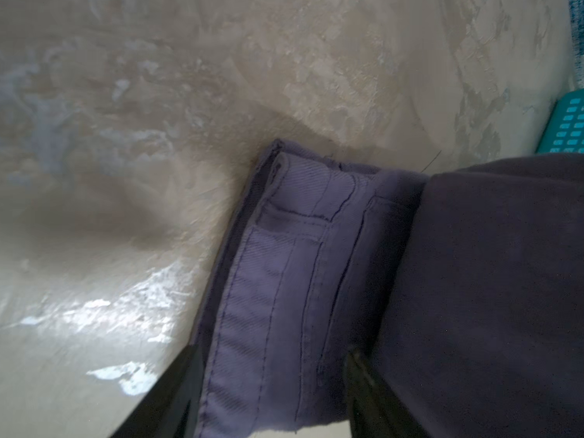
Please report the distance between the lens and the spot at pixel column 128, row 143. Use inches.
3.9 inches.
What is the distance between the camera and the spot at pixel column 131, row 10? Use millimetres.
90 millimetres.
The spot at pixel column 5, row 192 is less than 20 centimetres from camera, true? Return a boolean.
True
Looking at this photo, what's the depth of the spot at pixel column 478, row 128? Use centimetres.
25.9 centimetres.
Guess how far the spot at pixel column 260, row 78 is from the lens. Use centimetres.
12.4 centimetres.
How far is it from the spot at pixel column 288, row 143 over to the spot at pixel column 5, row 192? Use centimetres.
11.6 centimetres.
